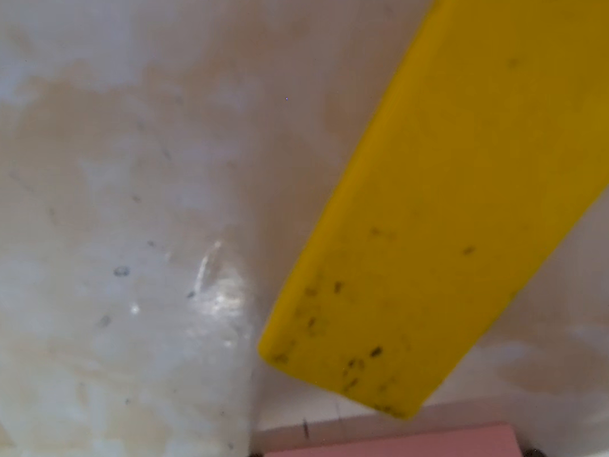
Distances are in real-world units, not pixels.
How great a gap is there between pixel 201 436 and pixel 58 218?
54mm

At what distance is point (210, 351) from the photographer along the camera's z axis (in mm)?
85

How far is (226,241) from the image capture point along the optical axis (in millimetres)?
75

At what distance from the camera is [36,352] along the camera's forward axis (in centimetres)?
9.1

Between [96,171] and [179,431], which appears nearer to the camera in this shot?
[96,171]

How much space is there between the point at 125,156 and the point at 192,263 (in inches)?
0.77

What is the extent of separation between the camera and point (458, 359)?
0.190 ft

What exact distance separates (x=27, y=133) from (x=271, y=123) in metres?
0.038

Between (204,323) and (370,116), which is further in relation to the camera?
(204,323)

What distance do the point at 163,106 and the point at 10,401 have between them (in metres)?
0.075

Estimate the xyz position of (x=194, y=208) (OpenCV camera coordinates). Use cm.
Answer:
(-1.8, -0.3, 7.3)

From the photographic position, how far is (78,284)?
8.3 cm

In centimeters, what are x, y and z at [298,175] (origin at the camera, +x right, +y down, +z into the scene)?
(0.0, -0.8, 6.8)

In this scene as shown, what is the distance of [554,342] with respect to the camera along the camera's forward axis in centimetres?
7.0

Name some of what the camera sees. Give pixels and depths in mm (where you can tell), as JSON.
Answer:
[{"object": "yellow bar", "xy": [486, 196]}, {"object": "table", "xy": [15, 226], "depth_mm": 80}]

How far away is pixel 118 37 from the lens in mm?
65

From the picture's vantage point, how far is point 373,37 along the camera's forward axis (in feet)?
0.191
